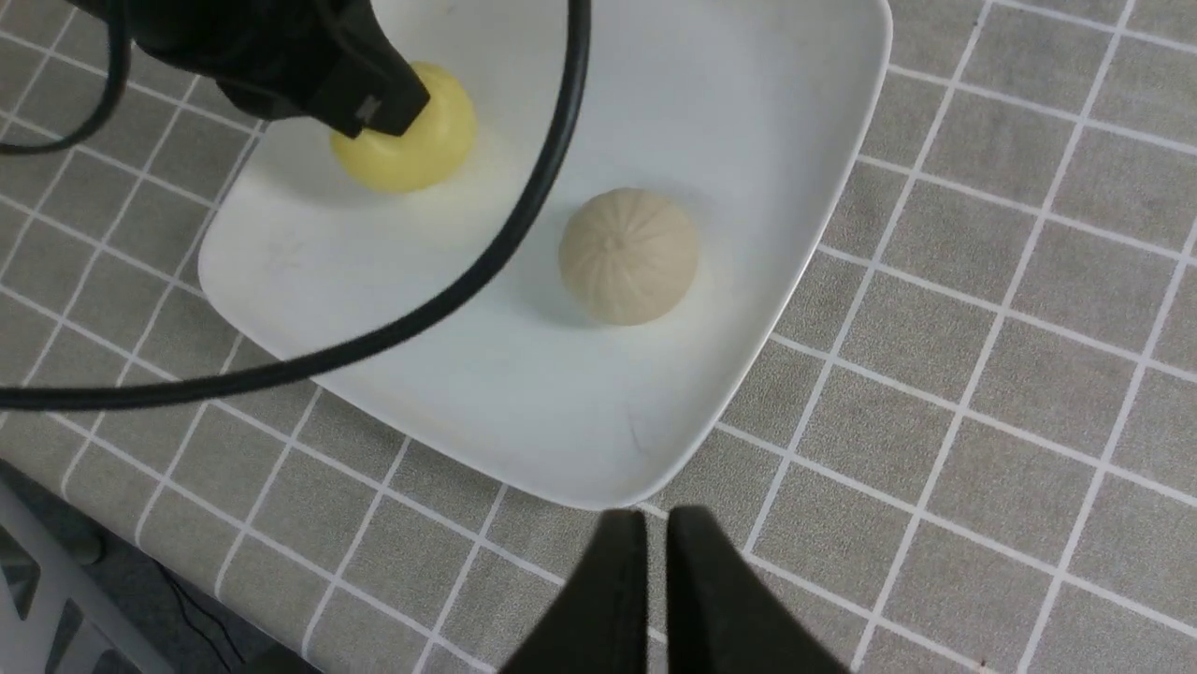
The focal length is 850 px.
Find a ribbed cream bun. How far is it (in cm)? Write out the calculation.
Position in the image: (628, 256)
Edges: (557, 256), (700, 256)
Apparent size = 700 - 557 = 143 px
Real size: about 5.4 cm
Distance = focal length * real size / apparent size = 850 * 5.4 / 143 = 32.1 cm
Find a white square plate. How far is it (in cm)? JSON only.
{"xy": [524, 402], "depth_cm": 34.0}
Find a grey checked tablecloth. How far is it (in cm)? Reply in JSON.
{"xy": [981, 373], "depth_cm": 30.5}
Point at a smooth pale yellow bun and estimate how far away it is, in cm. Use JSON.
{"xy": [422, 155], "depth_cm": 34.0}
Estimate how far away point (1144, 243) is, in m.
0.302
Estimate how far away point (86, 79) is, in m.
0.442
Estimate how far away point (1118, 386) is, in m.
0.294
